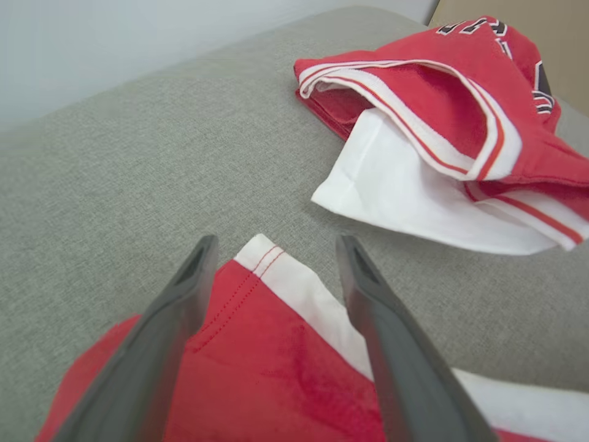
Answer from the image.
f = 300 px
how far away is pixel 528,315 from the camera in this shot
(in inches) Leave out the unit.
6.9
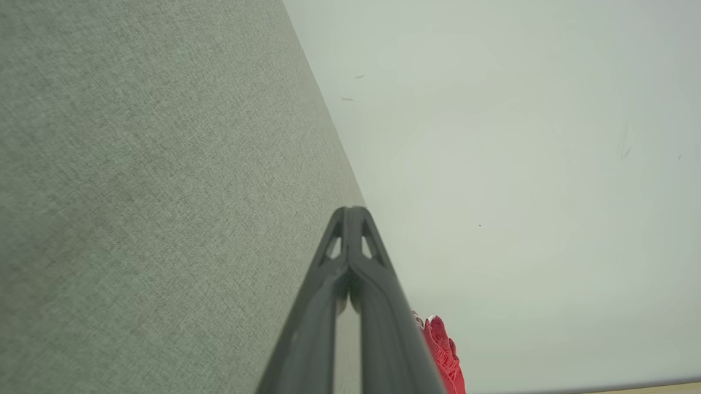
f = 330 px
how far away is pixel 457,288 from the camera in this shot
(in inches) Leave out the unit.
33.4
